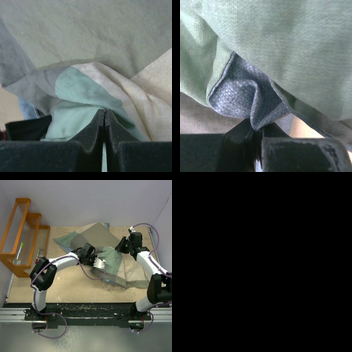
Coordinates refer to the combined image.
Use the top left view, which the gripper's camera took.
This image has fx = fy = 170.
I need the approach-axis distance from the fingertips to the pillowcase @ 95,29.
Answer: Roughly 13.0 centimeters ahead of the tips.
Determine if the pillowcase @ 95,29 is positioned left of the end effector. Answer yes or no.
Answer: Yes.
